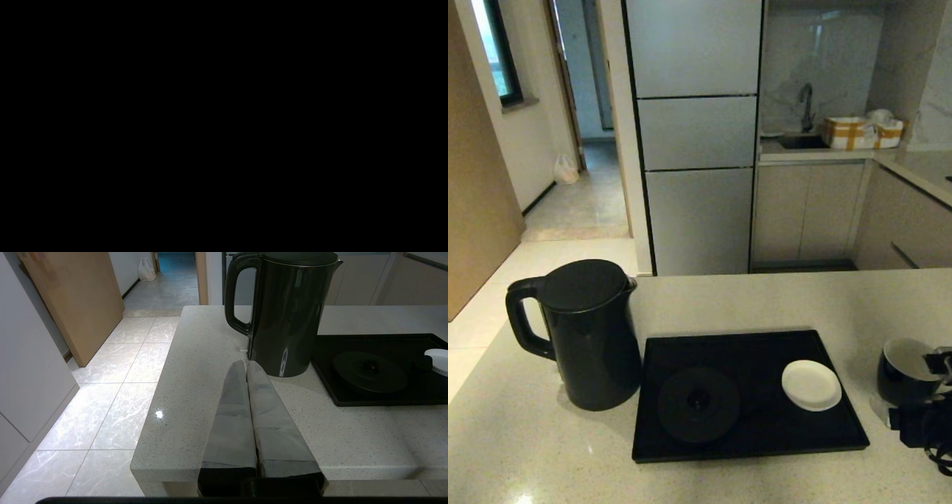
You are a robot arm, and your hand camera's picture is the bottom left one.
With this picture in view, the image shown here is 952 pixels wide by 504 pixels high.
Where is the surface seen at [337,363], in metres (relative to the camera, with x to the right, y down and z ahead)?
(0.243, -0.037, 0.486)

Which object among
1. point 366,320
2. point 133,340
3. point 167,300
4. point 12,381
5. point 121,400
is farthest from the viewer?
point 167,300

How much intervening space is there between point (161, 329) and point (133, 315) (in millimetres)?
595

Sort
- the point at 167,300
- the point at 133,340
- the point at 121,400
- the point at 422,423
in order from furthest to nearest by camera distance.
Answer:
the point at 167,300
the point at 133,340
the point at 121,400
the point at 422,423

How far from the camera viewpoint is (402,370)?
0.461 m

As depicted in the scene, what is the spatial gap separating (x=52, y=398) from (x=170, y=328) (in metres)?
1.395

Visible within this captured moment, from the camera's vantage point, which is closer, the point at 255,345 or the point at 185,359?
the point at 255,345

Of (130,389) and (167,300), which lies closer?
(130,389)

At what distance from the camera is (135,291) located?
147.38 inches

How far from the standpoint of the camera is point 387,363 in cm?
48.1

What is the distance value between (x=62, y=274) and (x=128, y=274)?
6.866 feet

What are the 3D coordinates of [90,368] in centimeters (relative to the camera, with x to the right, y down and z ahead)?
(-117.8, -10.7, 198.6)

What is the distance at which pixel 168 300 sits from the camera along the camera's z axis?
339.9cm

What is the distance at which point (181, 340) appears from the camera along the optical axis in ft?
1.973

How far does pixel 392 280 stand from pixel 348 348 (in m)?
1.666

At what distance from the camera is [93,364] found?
2025 millimetres

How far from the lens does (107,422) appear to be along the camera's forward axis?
151.1 cm

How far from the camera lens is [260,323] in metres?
0.437

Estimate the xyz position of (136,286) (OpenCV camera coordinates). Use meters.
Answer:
(-1.522, -1.647, 3.916)

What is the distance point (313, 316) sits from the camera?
0.404 metres

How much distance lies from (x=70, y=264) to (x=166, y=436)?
2.116 m

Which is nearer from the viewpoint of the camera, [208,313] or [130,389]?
[208,313]

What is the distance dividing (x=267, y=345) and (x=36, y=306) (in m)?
1.859
